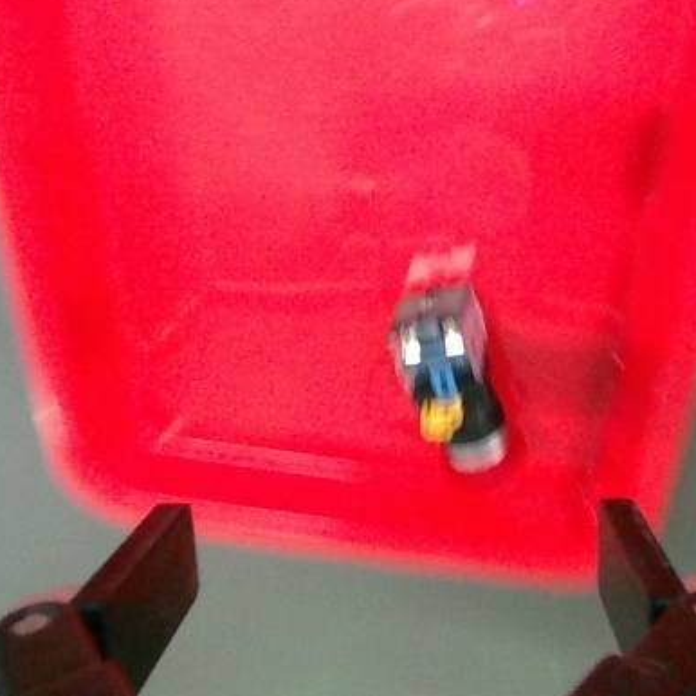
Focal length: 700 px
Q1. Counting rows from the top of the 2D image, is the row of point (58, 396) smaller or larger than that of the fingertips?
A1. Smaller.

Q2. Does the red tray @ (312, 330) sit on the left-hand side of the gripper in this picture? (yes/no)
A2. Yes.

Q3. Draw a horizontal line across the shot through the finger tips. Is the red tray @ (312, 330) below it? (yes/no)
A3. No.

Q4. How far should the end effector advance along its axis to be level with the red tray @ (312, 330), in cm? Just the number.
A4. 12.9

